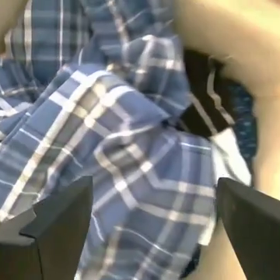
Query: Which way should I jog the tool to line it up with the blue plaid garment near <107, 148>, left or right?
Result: left
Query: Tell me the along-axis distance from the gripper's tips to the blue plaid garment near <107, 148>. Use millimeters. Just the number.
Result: 44
